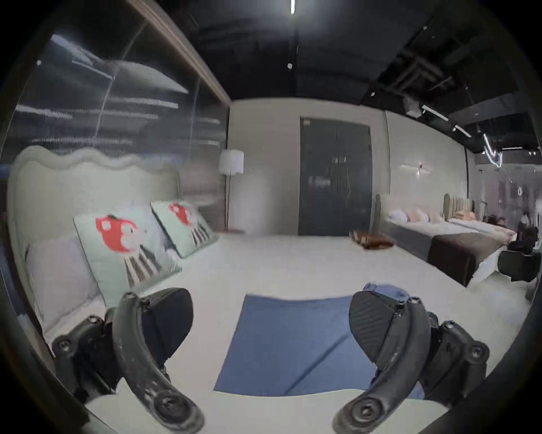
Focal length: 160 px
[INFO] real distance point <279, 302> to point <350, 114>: 11.3 ft
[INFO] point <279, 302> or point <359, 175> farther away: point <359, 175>
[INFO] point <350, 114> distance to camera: 8.3 ft
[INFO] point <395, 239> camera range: 6.8 ft
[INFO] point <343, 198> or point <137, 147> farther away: point <343, 198>
